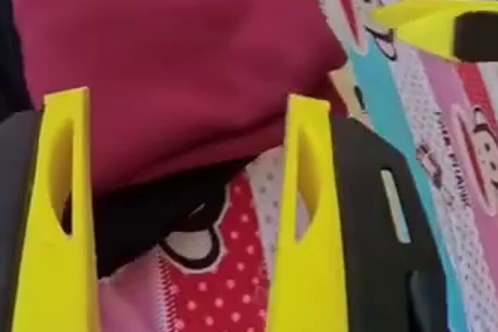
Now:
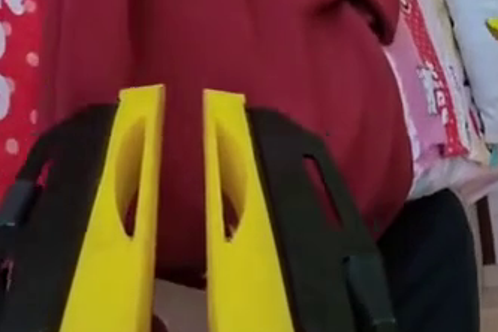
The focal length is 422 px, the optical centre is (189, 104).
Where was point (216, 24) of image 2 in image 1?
out of view
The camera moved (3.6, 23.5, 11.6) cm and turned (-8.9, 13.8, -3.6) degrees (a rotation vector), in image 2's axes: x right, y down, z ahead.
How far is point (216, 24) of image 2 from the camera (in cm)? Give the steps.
Same point in image 1: out of view, so can't triangulate
Depth by eye ≈ 26.5 cm
